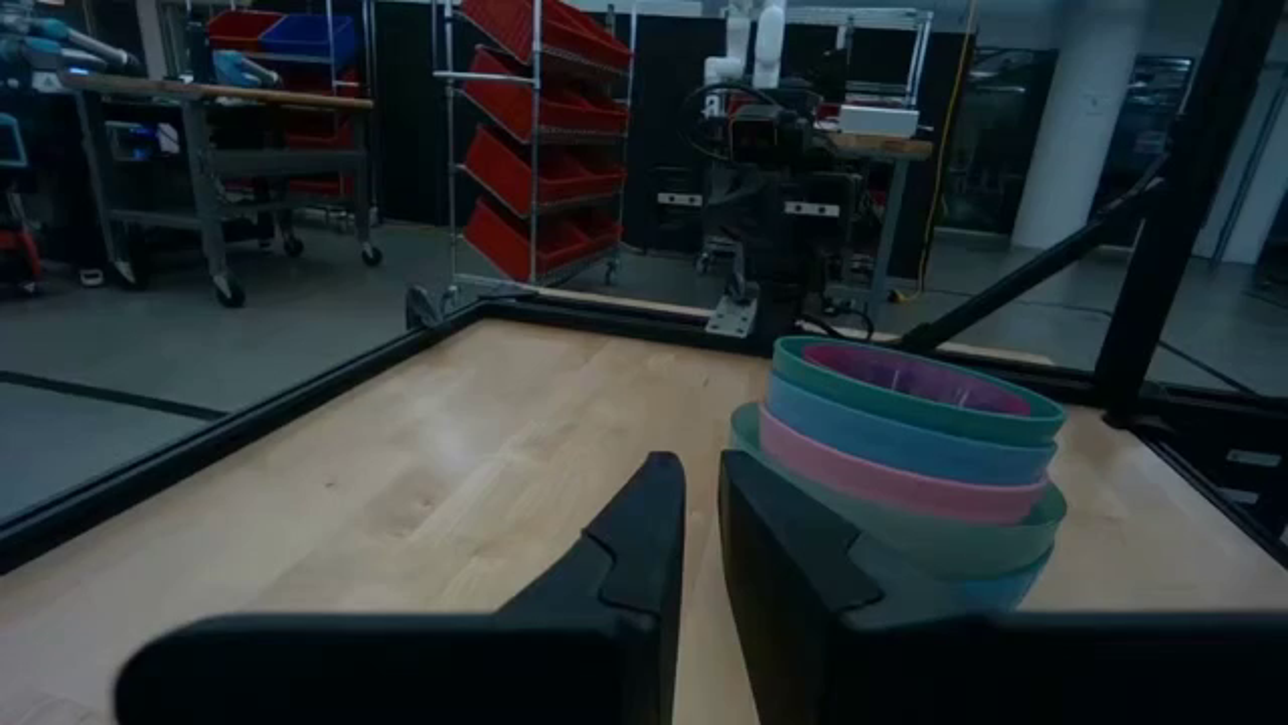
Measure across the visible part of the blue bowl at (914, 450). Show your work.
Actual size: about 12.6 cm
Edges: (768, 404), (1041, 473)
Size in pixels = sqrt((1041 - 768)^2 + (473 - 404)^2) = 282 px
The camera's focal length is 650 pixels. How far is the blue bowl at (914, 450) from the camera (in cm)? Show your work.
Depth = focal length * actual size / size in pixels = 650 * 12.6 / 282 = 29.0 cm
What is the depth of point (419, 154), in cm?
499.8
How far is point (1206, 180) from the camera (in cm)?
60.5
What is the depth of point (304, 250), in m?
4.412
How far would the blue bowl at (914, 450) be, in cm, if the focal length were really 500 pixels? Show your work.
Depth = focal length * actual size / size in pixels = 500 * 12.6 / 282 = 22.3 cm
